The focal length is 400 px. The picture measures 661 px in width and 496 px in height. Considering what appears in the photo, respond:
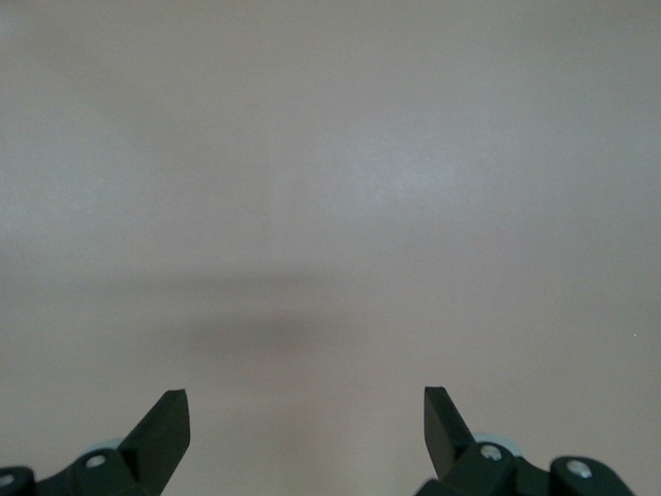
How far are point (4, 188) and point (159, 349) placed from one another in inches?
13.95

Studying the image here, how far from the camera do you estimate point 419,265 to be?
0.620 metres

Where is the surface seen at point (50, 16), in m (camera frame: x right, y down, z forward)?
(-0.427, -0.352, 0.598)

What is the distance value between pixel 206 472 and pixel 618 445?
67.5cm

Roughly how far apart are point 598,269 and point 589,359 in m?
0.144

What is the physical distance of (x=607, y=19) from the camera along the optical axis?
573 mm

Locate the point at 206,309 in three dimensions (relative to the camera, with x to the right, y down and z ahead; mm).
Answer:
(-203, 96, 637)

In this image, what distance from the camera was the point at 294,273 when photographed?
2.061ft

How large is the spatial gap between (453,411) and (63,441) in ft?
2.544

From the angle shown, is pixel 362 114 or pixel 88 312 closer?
pixel 362 114

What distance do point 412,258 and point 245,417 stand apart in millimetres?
375

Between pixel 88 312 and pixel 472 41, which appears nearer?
pixel 472 41

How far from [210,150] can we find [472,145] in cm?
39.9

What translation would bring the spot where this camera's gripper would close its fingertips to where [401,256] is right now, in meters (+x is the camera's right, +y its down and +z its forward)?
(0.116, -0.049, 0.457)

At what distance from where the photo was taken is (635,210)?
599 mm

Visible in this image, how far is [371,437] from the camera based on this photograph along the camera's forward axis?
0.650m

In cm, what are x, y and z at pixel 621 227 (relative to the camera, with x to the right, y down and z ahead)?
(43.9, -3.3, 60.3)

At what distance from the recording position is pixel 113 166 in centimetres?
62.0

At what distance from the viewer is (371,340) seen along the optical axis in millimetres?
634

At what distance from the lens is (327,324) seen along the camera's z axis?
2.080 feet

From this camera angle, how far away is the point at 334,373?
0.641 meters

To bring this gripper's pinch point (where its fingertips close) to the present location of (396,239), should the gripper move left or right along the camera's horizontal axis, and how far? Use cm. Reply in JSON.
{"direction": "right", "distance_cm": 10.8}

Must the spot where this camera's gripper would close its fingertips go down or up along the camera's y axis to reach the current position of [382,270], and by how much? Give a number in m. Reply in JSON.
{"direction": "up", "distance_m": 0.028}

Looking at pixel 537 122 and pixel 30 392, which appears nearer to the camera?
pixel 537 122

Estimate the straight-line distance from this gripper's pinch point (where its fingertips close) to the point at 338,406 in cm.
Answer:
52.0
